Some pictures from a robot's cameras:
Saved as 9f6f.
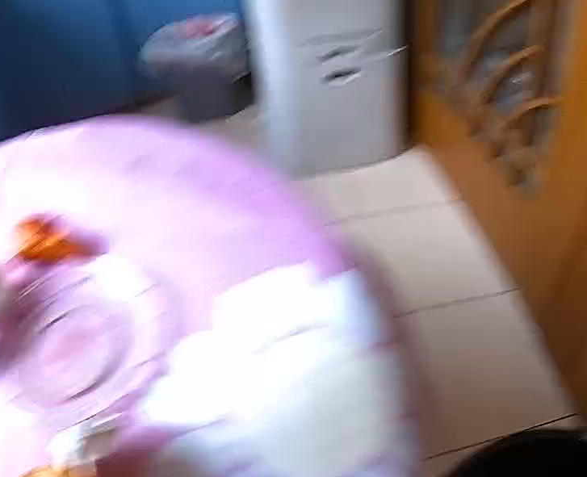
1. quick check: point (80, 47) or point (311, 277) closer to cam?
point (311, 277)
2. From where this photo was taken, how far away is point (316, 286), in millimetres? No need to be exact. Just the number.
217
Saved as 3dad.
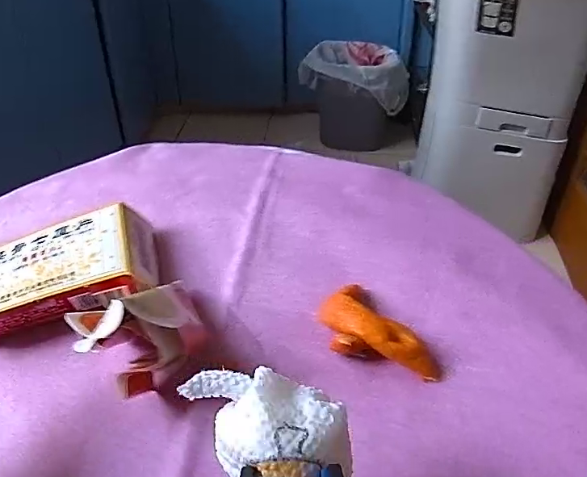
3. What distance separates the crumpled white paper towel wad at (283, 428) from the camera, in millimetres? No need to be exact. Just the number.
114
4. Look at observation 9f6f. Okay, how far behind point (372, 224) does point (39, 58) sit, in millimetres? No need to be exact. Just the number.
329
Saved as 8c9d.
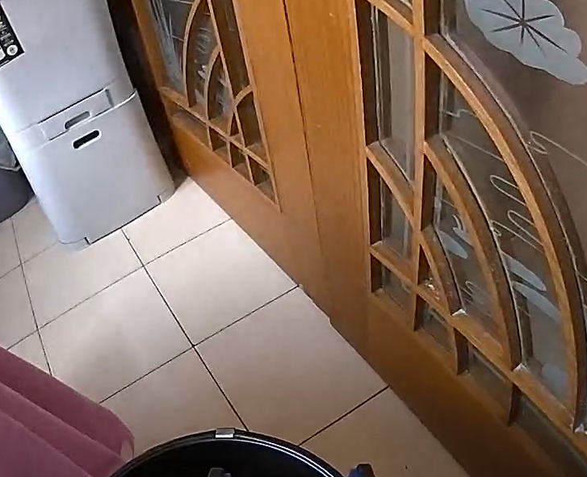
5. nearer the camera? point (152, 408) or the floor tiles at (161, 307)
point (152, 408)
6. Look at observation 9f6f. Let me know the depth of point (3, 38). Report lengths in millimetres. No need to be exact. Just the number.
1365
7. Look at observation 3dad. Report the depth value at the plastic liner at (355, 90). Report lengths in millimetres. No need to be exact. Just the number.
1375
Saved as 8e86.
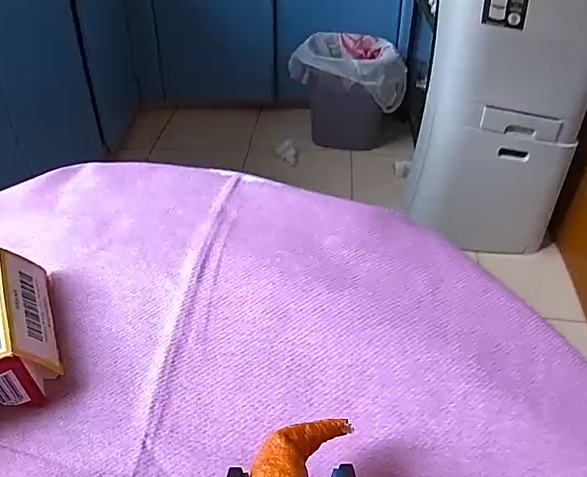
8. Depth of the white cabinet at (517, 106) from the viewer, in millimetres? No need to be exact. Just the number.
885
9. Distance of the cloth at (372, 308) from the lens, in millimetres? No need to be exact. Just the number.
191
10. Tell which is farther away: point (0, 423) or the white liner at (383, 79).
white liner at (383, 79)
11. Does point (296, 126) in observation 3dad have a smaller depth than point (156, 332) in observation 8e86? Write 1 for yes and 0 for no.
0
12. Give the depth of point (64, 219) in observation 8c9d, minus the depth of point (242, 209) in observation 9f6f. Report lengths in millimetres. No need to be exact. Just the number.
925
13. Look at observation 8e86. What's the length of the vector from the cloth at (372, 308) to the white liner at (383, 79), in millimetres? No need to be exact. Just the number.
1195
